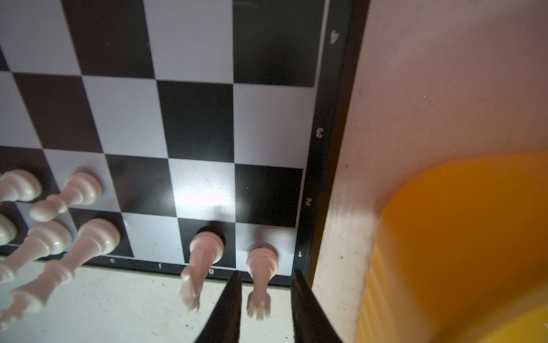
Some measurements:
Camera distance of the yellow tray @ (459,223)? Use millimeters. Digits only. 63
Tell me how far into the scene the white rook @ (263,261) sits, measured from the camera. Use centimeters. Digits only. 10.0
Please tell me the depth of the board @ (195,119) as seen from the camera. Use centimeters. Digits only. 8.2
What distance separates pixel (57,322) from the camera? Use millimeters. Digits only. 188
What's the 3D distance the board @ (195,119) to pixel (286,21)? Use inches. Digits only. 1.9
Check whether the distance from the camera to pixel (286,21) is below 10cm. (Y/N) Y.
